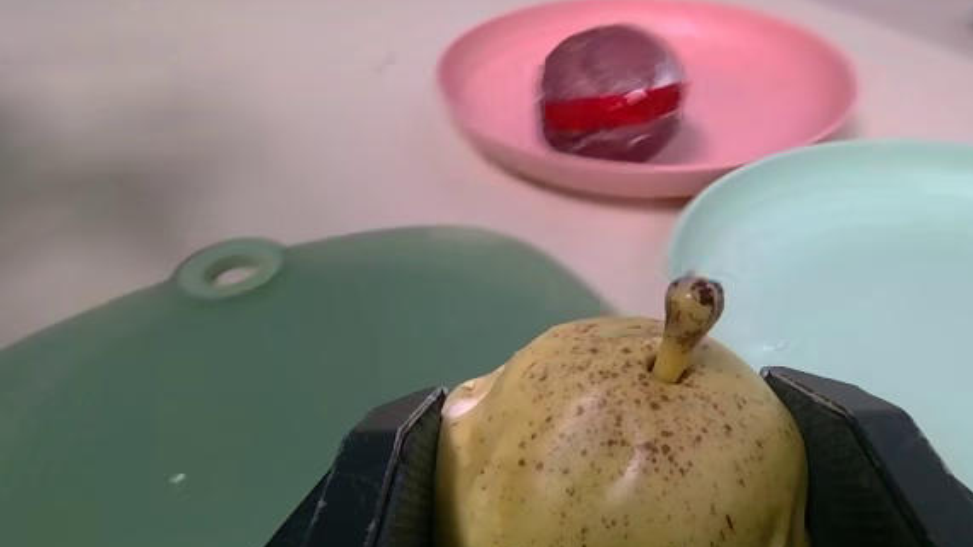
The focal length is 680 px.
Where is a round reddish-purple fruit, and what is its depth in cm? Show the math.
Location: (610, 99)
Endpoints: (540, 81), (682, 102)
Apparent size = √((682 − 540)² + (102 − 81)²) = 144 px
Actual size ≈ 5.8 cm
Depth = focal length × actual size ÷ apparent size = 680 × 5.8 ÷ 144 = 27.4 cm
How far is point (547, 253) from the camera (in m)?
0.251
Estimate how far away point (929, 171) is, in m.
0.262
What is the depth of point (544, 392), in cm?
8.0
